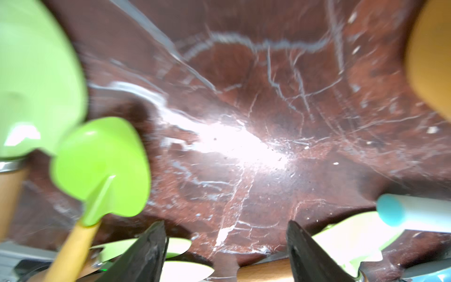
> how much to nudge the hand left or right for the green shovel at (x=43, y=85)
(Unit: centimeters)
Should be 11.0 cm to the left.
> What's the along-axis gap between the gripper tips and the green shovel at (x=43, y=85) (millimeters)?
Roughly 37 mm.
